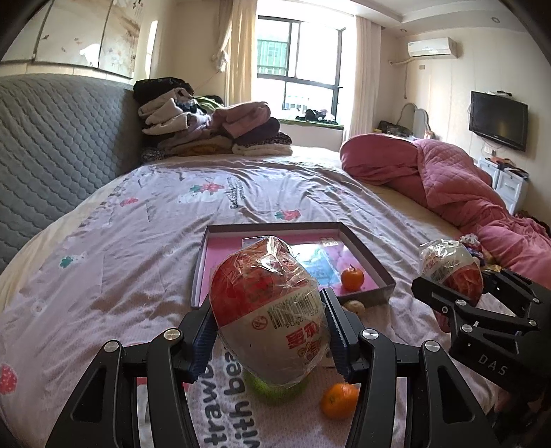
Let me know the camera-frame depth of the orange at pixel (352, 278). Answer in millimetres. about 314 millimetres
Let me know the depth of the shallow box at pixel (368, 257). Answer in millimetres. about 381 millimetres
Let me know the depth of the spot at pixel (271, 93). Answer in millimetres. about 3094 millimetres
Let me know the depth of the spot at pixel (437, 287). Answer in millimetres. about 118 millimetres
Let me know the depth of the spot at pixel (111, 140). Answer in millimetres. about 821 millimetres
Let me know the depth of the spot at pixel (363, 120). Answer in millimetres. about 2723 millimetres
